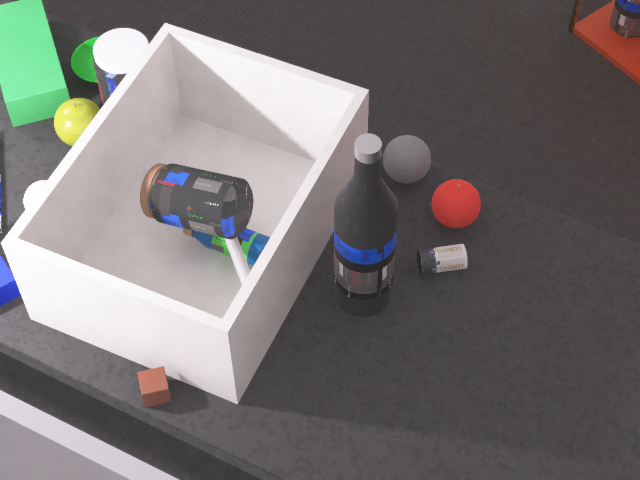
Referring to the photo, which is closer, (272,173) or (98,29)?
(272,173)

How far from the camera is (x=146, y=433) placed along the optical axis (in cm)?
213.9

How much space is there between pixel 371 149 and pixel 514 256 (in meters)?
0.367

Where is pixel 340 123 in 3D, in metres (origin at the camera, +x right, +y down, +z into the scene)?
(0.026, -0.147, 1.531)

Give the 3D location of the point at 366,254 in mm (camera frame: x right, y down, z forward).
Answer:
(56, 17, 1448)

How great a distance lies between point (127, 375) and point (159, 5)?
144.0 cm

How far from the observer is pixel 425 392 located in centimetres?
149.8

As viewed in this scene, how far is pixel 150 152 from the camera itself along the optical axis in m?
1.705

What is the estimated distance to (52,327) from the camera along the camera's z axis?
5.107 feet

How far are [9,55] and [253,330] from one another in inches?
24.35

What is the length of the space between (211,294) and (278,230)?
0.193 meters

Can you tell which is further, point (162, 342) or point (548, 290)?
point (548, 290)

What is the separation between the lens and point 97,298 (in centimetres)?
143.1

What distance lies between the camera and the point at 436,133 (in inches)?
99.81

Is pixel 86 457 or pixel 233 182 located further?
pixel 233 182

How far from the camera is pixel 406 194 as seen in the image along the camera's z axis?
167.8cm

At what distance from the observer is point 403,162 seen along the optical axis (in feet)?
5.379
